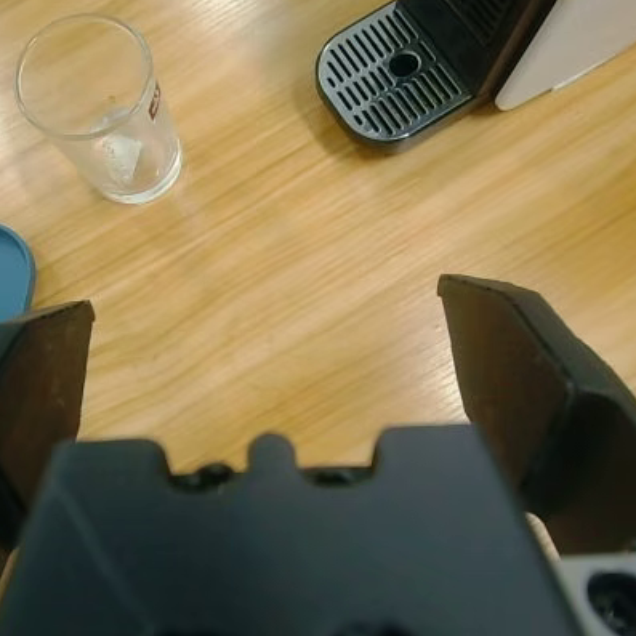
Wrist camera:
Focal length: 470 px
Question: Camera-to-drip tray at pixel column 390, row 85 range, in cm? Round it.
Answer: Around 30 centimetres.

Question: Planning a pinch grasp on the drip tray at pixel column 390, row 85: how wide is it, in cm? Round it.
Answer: 7 centimetres or so.

